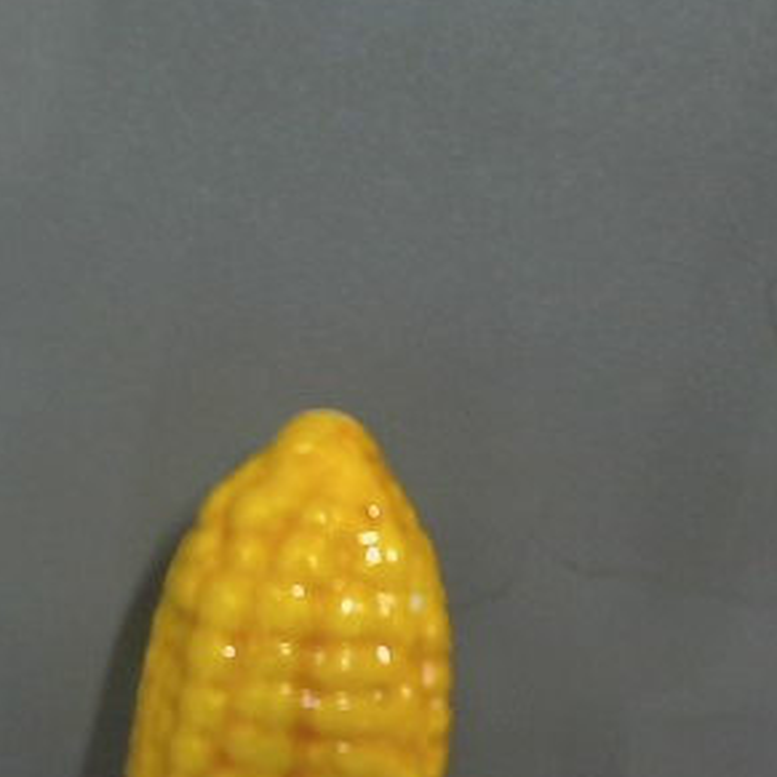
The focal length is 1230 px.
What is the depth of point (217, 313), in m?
0.16
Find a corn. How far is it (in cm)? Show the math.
Location: (292, 716)
Endpoints: (145, 659), (447, 690)
Size in the image = sqrt((447 - 145)^2 + (690 - 659)^2) = 304 px
Physical size: about 3.5 cm
Depth = focal length * physical size / size in the image = 1230 * 3.5 / 304 = 14.2 cm
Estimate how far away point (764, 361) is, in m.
0.16
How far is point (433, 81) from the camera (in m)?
0.16
